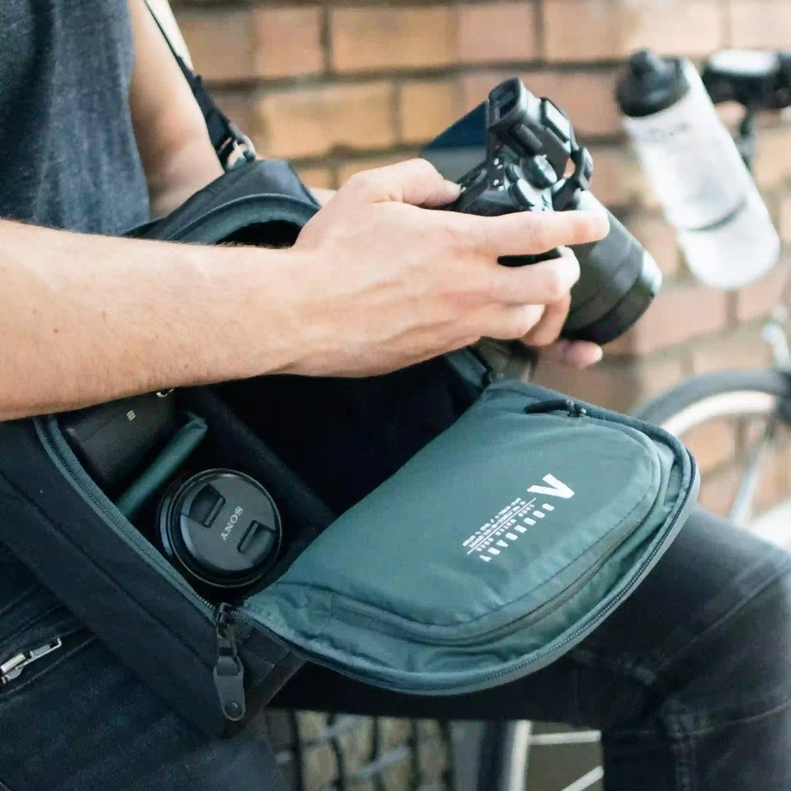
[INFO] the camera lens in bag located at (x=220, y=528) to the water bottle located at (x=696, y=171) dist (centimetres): 55
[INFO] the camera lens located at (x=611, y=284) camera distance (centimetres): 84
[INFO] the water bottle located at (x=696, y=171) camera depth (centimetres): 111
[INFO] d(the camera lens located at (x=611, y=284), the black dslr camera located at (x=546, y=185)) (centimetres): 8
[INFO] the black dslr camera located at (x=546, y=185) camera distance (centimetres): 79
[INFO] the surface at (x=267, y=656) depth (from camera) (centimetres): 72
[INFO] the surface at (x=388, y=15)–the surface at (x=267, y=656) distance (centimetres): 71
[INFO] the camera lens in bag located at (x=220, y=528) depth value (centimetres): 74
